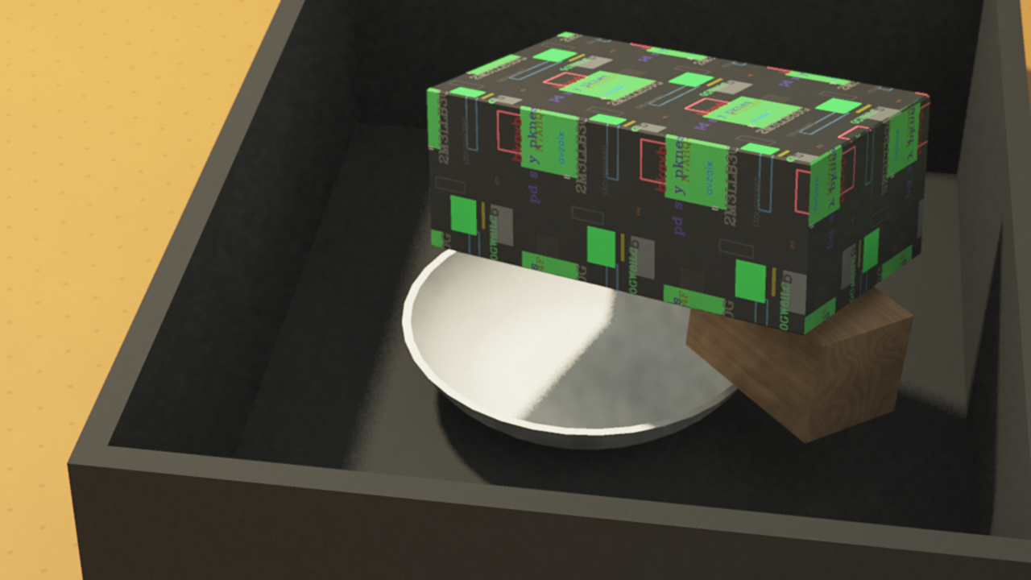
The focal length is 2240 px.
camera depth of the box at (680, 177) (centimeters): 77.4
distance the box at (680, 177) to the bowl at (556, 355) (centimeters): 15.7
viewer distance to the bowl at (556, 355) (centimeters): 91.1
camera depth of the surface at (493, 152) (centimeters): 81.8
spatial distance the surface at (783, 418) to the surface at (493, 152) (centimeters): 14.4
